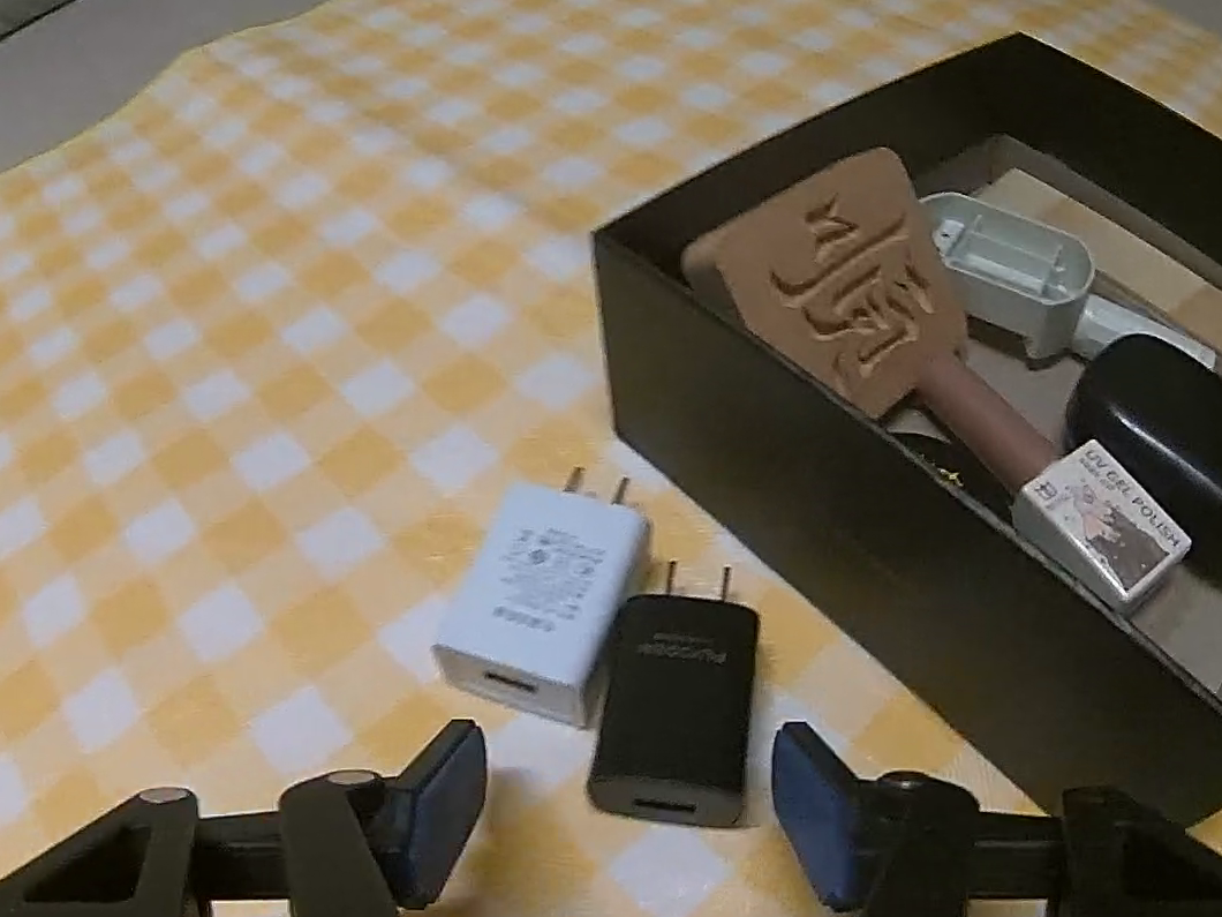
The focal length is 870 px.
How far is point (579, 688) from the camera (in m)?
0.174
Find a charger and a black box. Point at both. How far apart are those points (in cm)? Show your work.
Charger: at (532, 611), depth ≈ 18.2 cm
Black box: at (1064, 689), depth ≈ 14.2 cm
Difference across the image ≈ 10.1 cm
Depth difference = 18.2 - 14.2 = 4.0 cm
Distance = √(difference across the image² + depth difference²) = √(10.1² + 4.0²) = 10.9 cm
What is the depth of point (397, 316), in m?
0.265
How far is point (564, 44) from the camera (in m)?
0.363
